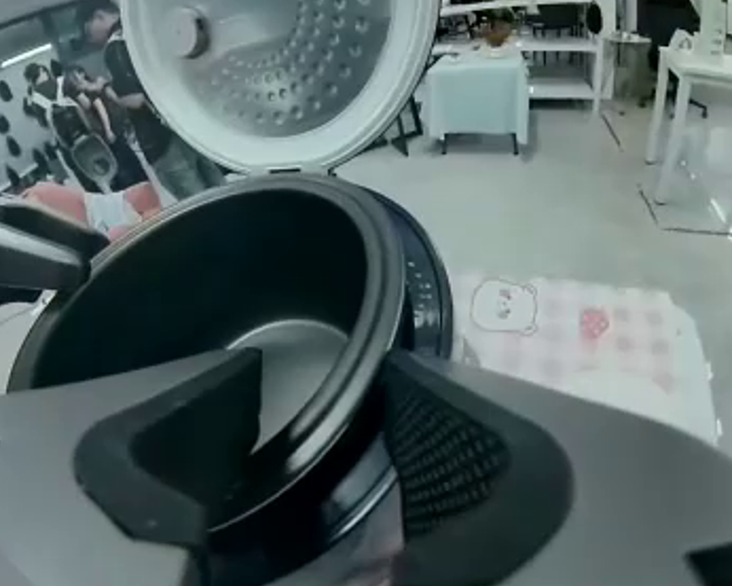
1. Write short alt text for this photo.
Gripper fingers hold the edge of a dark pot in a cooker with its lid raised.
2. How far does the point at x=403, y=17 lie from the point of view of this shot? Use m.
0.145
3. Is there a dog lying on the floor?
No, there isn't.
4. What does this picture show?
A gripper is at the rim of an open rice cooker with an empty dark inner pot, in a bright room with tables and people in the background.
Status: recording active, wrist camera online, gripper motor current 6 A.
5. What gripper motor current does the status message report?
The reported gripper motor current is 6 A.
